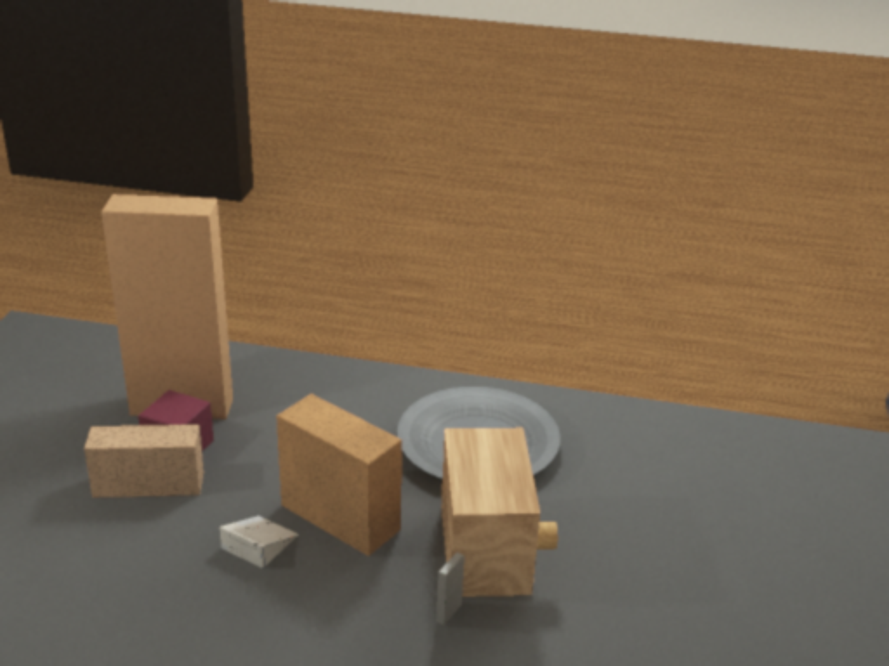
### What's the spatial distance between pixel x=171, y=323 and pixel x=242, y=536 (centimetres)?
22.5

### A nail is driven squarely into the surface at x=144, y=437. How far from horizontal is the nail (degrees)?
89

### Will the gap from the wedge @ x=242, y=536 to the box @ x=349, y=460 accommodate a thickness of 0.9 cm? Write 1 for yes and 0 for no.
1

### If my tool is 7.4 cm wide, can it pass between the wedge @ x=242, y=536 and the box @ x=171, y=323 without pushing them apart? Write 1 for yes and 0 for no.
1

